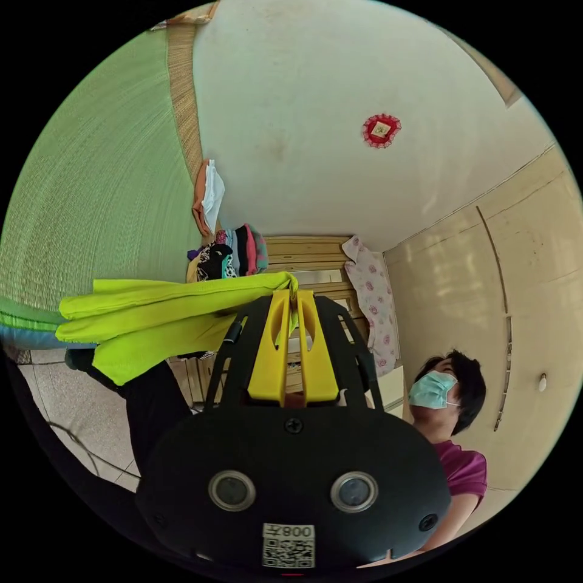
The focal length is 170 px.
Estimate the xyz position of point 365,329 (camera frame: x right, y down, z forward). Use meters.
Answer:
(0.925, 0.417, 2.060)

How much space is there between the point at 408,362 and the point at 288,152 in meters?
3.343

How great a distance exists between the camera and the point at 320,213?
1.741m

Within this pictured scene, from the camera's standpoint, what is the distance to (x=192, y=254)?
0.769 metres

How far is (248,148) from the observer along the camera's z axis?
33.78 inches

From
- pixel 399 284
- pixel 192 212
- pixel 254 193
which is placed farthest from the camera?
pixel 399 284

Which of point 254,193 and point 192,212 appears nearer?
point 192,212

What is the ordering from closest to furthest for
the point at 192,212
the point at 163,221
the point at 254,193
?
the point at 163,221 → the point at 192,212 → the point at 254,193

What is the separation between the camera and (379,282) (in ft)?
7.245

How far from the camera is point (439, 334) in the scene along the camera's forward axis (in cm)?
188.5

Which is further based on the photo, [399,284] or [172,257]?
[399,284]

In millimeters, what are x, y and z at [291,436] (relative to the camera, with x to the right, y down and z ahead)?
(-1, 45, 44)

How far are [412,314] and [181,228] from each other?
124.46 inches

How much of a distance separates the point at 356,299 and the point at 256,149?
1962mm

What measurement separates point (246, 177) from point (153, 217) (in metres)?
0.998

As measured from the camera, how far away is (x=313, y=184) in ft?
4.200

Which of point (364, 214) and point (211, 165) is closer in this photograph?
point (211, 165)

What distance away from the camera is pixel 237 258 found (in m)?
1.419

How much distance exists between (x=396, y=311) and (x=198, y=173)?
11.113ft

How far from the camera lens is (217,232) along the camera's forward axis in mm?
1360

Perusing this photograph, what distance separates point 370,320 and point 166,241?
2120mm

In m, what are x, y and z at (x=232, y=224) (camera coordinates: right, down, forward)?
(-0.674, -0.804, 1.716)

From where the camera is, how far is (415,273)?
235.5 cm
